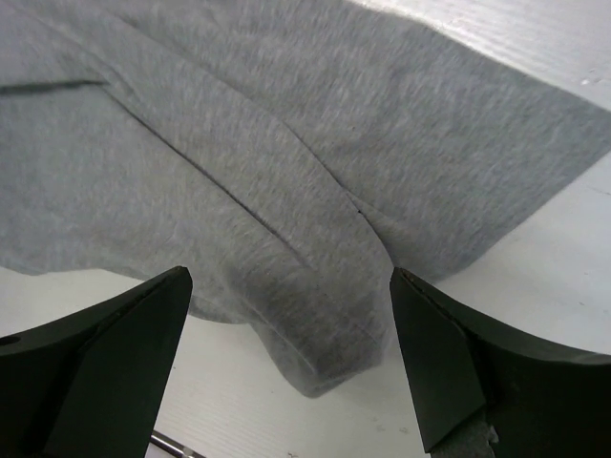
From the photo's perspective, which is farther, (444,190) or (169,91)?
(169,91)

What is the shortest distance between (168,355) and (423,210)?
148mm

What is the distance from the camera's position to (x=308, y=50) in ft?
0.634

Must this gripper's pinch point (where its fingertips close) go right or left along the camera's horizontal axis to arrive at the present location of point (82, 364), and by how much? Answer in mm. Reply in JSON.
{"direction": "left", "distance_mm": 41}

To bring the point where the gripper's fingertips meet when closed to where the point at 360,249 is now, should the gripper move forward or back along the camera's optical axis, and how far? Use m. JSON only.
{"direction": "forward", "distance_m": 0.032}

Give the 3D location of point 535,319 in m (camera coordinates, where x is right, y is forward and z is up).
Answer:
(0.128, 0.207, -0.047)

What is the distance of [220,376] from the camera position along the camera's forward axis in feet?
0.894

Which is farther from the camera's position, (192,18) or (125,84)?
(125,84)

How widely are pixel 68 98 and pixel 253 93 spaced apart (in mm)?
140

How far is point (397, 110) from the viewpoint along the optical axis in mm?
195

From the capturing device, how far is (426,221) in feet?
0.684

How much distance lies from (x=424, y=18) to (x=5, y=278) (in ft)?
1.175

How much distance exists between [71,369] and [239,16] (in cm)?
19.2

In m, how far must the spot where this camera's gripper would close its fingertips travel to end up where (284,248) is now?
0.040

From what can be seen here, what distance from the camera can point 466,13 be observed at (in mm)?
179

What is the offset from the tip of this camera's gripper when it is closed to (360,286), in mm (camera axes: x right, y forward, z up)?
(32, 25, -8)

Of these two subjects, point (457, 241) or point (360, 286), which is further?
point (457, 241)

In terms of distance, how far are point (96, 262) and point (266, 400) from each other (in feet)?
0.526

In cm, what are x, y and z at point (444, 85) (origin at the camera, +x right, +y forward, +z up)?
(7.0, 18.8, 7.6)

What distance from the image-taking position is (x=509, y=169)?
0.190 m

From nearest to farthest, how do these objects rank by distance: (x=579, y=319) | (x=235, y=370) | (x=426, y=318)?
(x=426, y=318) → (x=579, y=319) → (x=235, y=370)

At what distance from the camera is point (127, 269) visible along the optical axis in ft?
0.881

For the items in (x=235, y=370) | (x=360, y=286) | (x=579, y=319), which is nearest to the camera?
(x=360, y=286)

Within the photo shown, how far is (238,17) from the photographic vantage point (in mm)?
200

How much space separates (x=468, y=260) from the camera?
20.7 cm

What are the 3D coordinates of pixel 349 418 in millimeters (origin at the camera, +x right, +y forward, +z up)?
(30, 253, -125)

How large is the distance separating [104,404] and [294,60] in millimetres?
174
